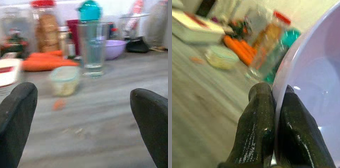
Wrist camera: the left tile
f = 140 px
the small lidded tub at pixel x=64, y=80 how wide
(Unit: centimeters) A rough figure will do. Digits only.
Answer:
7
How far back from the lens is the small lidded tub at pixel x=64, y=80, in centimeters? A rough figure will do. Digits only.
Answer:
30
